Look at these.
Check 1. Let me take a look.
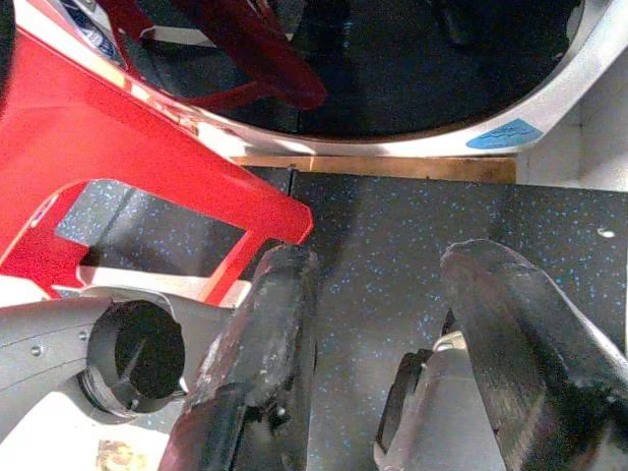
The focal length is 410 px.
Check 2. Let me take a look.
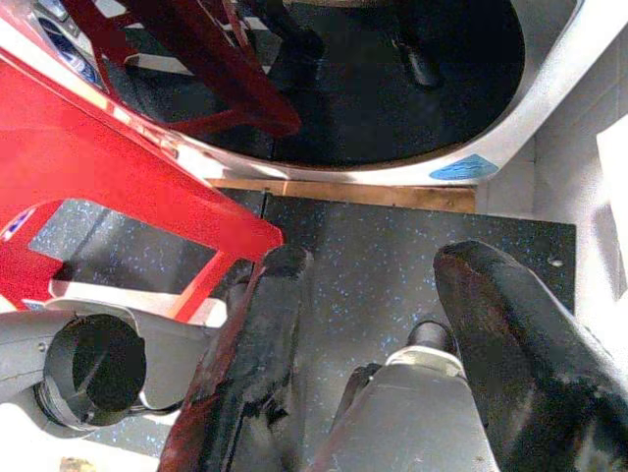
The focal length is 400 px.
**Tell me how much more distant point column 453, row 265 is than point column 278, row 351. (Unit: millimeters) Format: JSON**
{"result_mm": 29}

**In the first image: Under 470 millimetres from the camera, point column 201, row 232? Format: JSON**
{"result": false}

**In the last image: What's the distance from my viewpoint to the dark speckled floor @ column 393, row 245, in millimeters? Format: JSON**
{"result_mm": 634}

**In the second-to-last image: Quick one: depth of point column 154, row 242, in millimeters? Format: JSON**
{"result_mm": 741}

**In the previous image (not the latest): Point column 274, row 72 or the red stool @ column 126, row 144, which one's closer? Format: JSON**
{"result": "red stool @ column 126, row 144"}

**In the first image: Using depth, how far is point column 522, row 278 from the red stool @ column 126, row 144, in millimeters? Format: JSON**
{"result_mm": 329}

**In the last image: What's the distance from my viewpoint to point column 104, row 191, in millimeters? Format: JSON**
{"result_mm": 342}

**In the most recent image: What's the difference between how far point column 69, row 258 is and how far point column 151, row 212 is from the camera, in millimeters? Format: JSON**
{"result_mm": 357}

